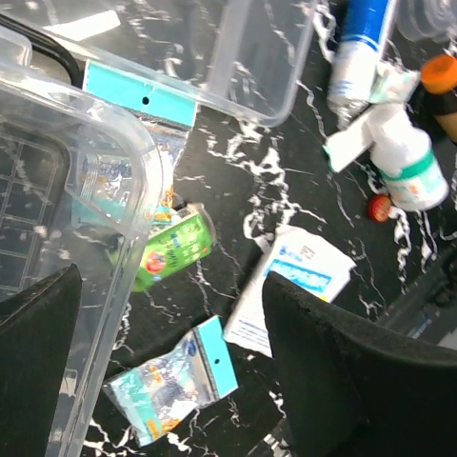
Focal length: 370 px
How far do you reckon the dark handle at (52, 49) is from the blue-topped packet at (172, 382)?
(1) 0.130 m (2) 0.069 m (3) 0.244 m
3
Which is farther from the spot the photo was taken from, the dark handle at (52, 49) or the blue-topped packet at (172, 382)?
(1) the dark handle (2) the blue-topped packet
2
